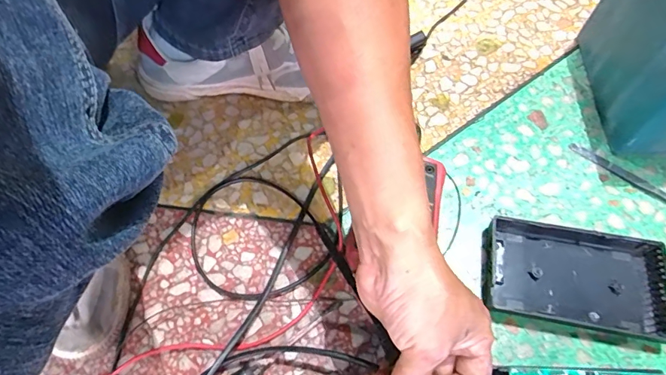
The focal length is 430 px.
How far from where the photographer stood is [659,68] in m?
0.424

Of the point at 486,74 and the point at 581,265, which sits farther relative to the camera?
the point at 486,74

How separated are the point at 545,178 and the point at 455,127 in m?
0.107

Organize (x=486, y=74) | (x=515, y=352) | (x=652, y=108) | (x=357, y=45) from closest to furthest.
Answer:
(x=357, y=45) → (x=515, y=352) → (x=652, y=108) → (x=486, y=74)

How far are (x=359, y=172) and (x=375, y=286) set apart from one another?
0.076 m

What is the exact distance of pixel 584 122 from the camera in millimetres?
506

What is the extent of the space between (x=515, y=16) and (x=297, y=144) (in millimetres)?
339

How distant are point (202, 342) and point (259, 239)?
10.8 cm

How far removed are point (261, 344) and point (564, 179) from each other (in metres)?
0.350

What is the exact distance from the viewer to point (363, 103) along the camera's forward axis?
0.877ft

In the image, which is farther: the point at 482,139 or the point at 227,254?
the point at 482,139

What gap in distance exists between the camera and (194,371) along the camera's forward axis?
0.379m

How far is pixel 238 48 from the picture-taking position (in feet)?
1.434

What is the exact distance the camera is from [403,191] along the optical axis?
0.276 metres

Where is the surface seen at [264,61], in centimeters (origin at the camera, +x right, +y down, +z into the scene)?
(-7.4, -13.6, 46.2)

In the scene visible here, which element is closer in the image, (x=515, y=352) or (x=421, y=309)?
(x=421, y=309)

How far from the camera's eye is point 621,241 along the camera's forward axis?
0.425 metres

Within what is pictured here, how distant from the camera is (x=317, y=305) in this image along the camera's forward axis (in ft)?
1.330

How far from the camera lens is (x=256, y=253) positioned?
1.407ft

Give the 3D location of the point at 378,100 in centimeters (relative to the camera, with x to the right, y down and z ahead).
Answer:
(2.8, -5.3, 26.7)

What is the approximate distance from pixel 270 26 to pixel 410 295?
0.281m

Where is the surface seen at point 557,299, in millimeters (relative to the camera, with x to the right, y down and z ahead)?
(205, 102, 414)

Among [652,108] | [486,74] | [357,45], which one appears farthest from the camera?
[486,74]
